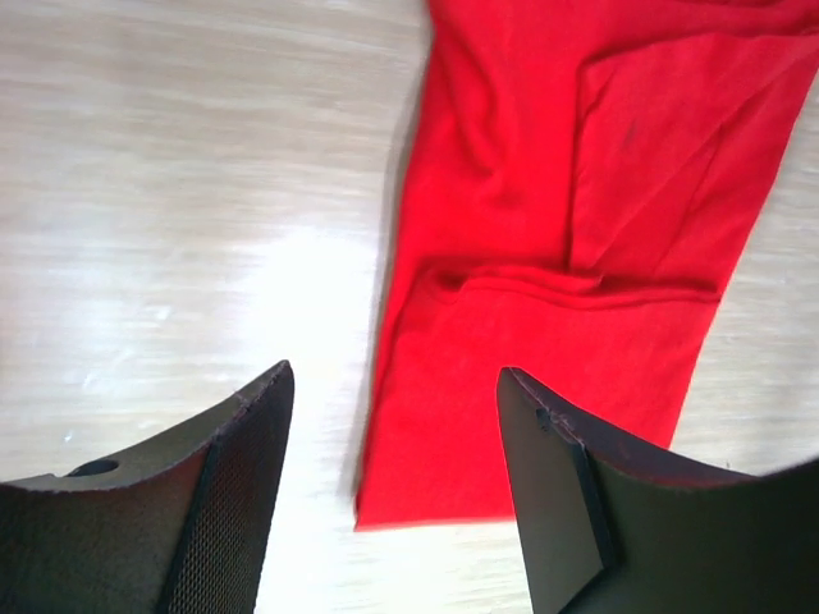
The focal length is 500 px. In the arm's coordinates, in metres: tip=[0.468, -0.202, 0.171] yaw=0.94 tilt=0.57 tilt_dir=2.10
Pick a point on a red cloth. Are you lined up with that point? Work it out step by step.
Red cloth: at (602, 141)
Spot straight below the gripper: (335, 251)
Gap right in the image ≈ 0.153 m
Gap up in the image ≈ 0.060 m
Image right, in the arm's axes = (cos(yaw), sin(yaw)) = (cos(0.94), sin(0.94)) = (0.590, 0.808)
Image up, in the arm's axes = (-sin(yaw), cos(yaw)) = (-0.808, 0.590)
Move = gap right × image right + gap up × image up = 0.153 × (0.590, 0.808) + 0.060 × (-0.808, 0.590) = (0.042, 0.159) m
Goal = tip + move = (0.468, -0.202) + (0.042, 0.159) = (0.510, -0.043) m
Length of the move = √(0.042² + 0.159²) = 0.164 m
Lined up (within 0.02 m)? 0.164 ≥ 0.02, so no
